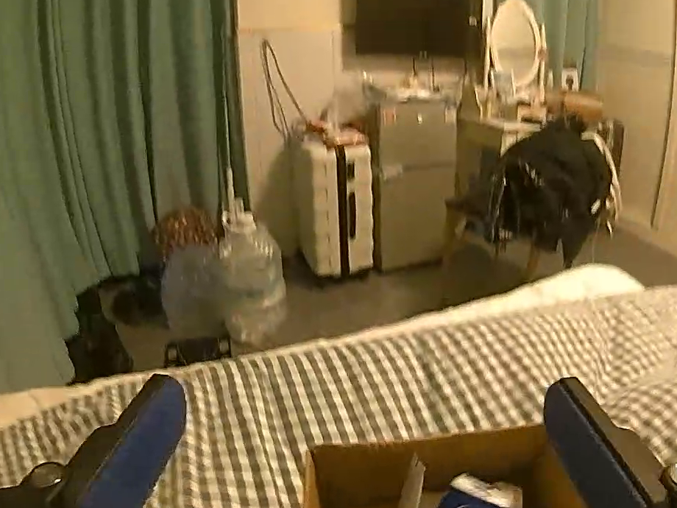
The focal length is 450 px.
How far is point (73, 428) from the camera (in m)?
0.407
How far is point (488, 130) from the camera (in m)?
2.099
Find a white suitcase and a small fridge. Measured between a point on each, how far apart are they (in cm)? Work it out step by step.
White suitcase: at (334, 179), depth ≈ 185.3 cm
Small fridge: at (411, 135), depth ≈ 195.4 cm
Offset in the image plane ≈ 39.6 cm
Depth offset = 195.4 − 185.3 = 10.1 cm
Distance = √(offset in the image plane² + depth offset²) = √(39.6² + 10.1²) = 40.9 cm
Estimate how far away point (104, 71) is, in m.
1.720
